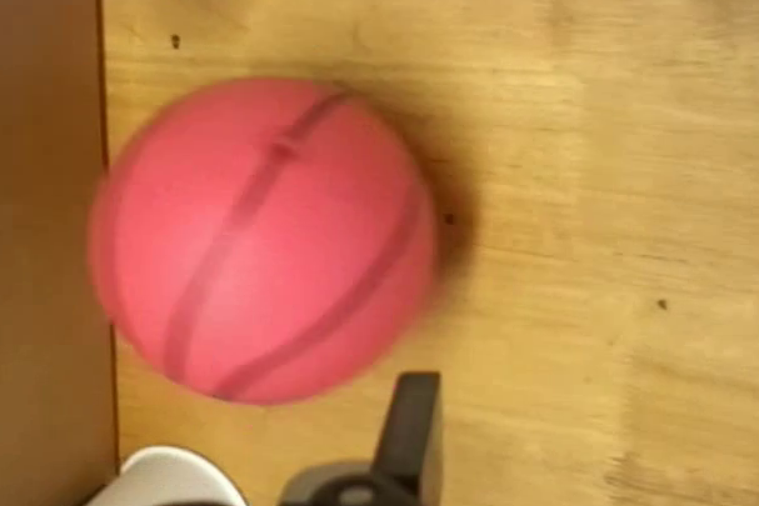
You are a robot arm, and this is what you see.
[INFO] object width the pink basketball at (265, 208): 11.1 cm.
